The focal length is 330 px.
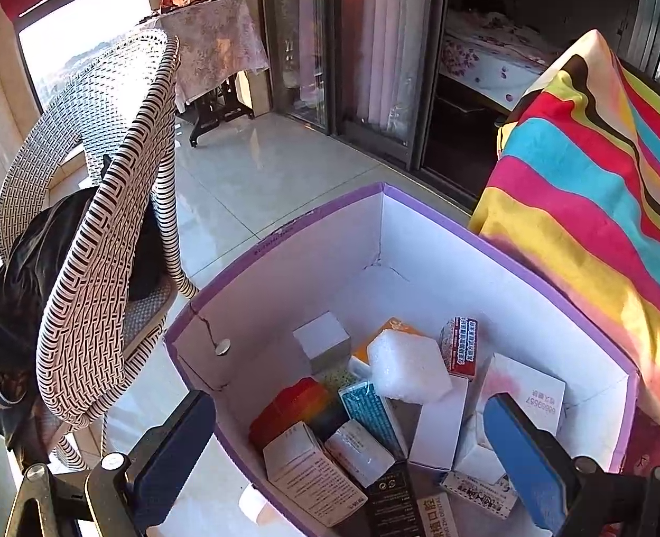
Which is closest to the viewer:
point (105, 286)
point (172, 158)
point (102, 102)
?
point (105, 286)

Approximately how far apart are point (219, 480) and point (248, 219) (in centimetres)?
85.0

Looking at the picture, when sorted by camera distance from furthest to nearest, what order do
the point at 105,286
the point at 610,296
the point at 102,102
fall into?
the point at 102,102 > the point at 105,286 > the point at 610,296

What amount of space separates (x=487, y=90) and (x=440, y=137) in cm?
42.3

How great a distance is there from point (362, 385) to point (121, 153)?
9.89 inches

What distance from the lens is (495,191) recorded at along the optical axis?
9.52 inches

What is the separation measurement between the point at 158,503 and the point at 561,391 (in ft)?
1.060

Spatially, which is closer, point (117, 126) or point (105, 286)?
point (105, 286)

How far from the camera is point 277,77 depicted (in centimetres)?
154.3

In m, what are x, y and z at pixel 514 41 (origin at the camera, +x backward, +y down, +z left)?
(-1.394, -1.431, -1.081)

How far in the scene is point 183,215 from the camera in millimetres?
1197

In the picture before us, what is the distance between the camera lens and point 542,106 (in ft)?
0.850

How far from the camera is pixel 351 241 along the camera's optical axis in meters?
0.325

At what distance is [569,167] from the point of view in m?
0.227

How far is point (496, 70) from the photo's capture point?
4.188 ft

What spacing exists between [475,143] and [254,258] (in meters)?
1.522

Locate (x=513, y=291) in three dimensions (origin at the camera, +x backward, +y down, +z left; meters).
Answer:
(-0.247, 0.017, -0.157)

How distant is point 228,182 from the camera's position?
4.259ft

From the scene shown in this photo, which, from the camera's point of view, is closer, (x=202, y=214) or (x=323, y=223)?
(x=323, y=223)

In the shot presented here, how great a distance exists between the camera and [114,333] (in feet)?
0.893

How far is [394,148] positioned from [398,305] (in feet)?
3.547

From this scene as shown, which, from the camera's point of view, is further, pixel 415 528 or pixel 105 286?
pixel 105 286

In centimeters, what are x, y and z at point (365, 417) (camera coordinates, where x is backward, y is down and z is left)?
(-22.2, 10.9, -2.6)
